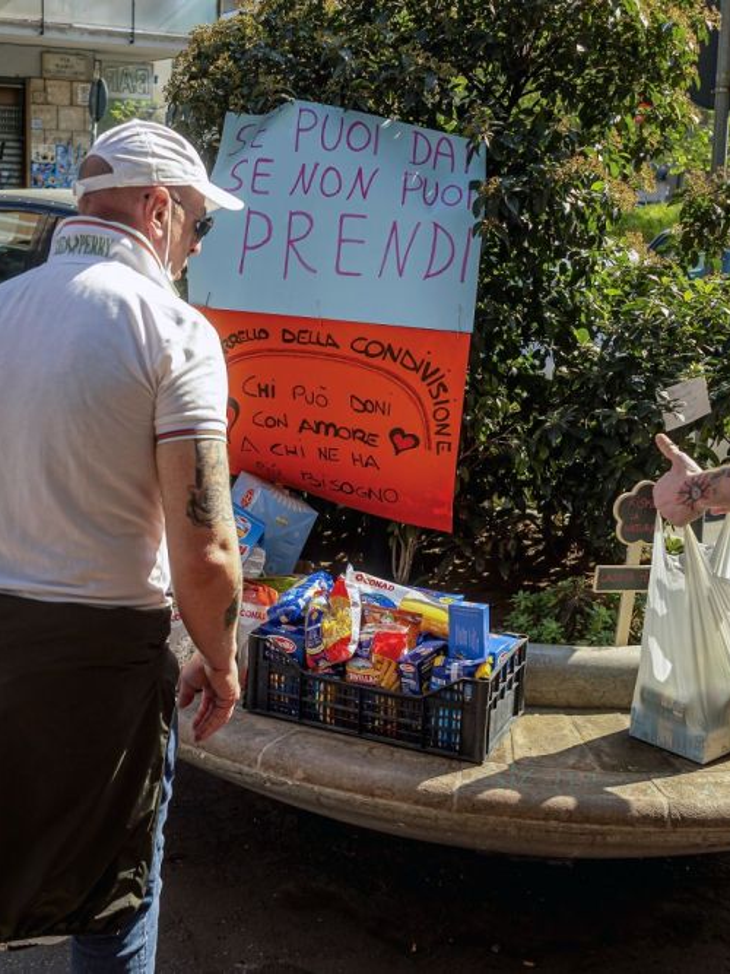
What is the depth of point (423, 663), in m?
3.31
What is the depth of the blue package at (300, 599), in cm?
352.0
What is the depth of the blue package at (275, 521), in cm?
420.7
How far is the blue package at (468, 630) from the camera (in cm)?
329.9
